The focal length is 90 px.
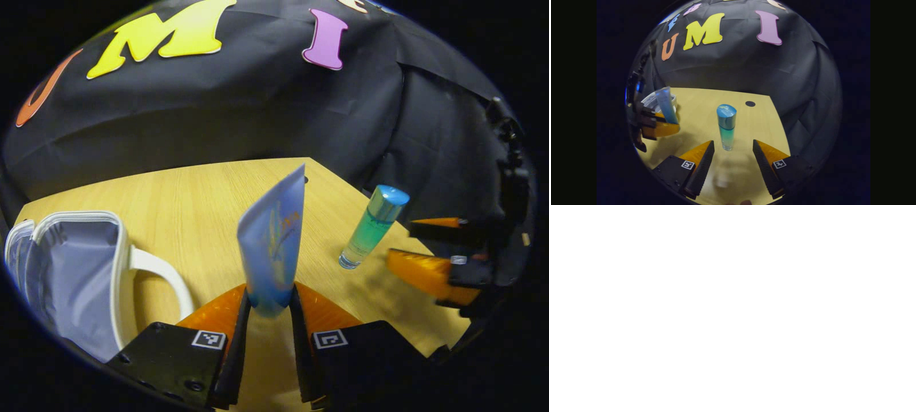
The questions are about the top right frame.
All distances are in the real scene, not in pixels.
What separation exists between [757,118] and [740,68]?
1.306ft

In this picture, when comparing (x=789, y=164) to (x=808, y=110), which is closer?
(x=789, y=164)

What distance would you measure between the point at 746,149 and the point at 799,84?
27.08 inches

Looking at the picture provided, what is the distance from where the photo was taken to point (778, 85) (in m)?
0.610

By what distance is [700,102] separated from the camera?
1.750 ft

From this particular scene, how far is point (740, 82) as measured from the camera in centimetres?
64.4

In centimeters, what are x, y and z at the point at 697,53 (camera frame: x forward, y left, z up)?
(53.9, 24.1, 48.6)

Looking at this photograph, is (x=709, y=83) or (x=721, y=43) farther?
(x=709, y=83)

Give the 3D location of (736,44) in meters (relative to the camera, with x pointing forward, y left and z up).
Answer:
(0.454, -0.037, 0.489)

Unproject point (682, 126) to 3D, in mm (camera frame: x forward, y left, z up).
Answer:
(360, 206, -73)

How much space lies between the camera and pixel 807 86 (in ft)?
1.847

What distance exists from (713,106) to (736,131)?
0.762 ft

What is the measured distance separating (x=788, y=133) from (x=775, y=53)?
0.973m

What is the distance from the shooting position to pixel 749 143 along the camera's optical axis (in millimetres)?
305

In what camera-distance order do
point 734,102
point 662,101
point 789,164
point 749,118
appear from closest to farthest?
point 789,164 < point 662,101 < point 749,118 < point 734,102

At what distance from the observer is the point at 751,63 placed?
53.5cm

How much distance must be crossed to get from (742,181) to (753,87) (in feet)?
2.115

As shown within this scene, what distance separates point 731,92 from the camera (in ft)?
2.240

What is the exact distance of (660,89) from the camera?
0.505 ft

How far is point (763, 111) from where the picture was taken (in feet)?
1.587

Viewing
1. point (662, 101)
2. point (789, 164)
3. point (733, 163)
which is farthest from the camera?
point (733, 163)

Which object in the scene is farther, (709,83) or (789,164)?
(709,83)

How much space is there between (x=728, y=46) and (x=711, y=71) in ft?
0.825
